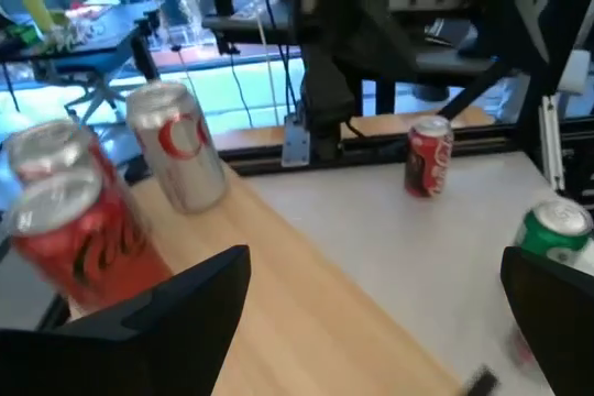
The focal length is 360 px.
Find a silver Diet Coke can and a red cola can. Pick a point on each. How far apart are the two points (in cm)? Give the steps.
Silver Diet Coke can: at (167, 125), depth ≈ 30.5 cm
Red cola can: at (431, 136), depth ≈ 49.7 cm
Difference in the image plane ≈ 28.2 cm
Depth difference = 49.7 - 30.5 = 19.2 cm
Straight-line distance = √(difference in the image plane² + depth difference²) = √(28.2² + 19.2²) = 34.1 cm
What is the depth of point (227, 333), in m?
0.09
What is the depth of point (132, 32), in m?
1.73
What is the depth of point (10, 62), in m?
1.60
